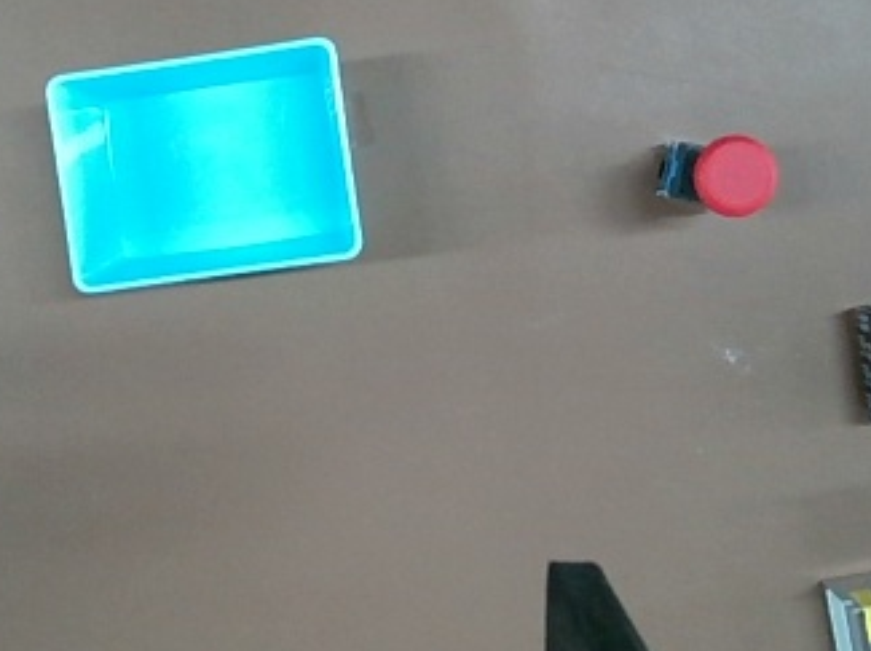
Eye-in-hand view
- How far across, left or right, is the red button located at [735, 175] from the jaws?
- right 20.8 centimetres
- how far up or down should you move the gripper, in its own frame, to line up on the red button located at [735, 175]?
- up 4.5 centimetres
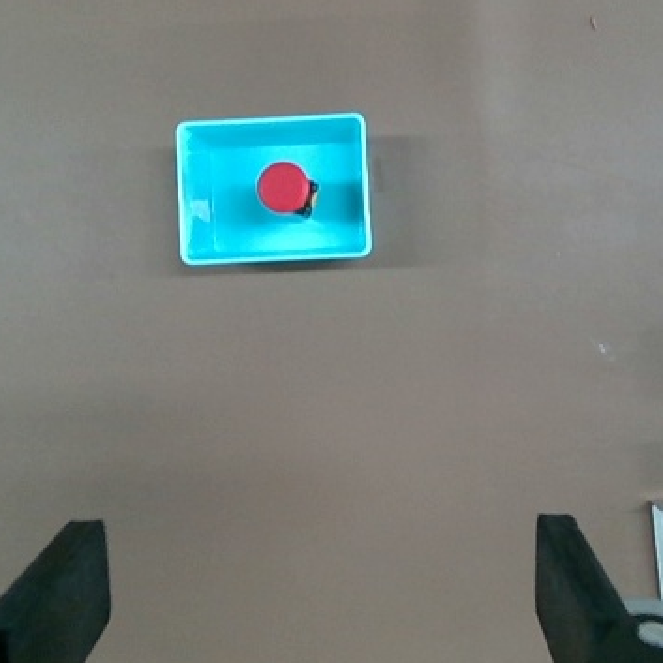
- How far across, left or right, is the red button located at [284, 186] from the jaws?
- left 5.5 centimetres
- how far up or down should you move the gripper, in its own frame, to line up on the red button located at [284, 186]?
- up 8.3 centimetres
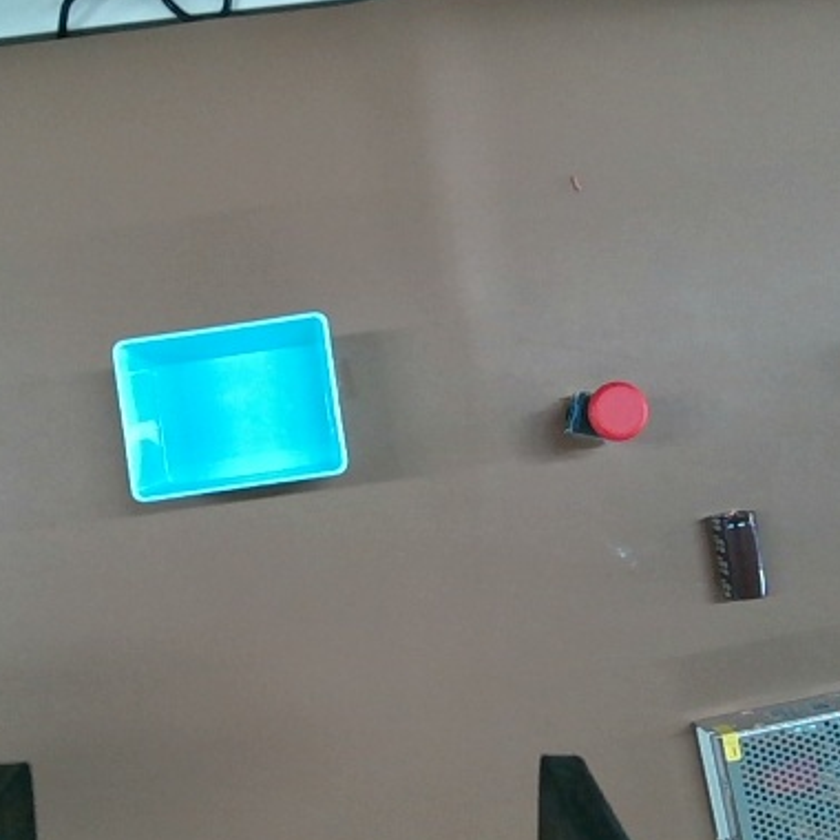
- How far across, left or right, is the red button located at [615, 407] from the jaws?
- right 18.4 centimetres
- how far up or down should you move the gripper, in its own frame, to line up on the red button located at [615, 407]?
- up 5.9 centimetres
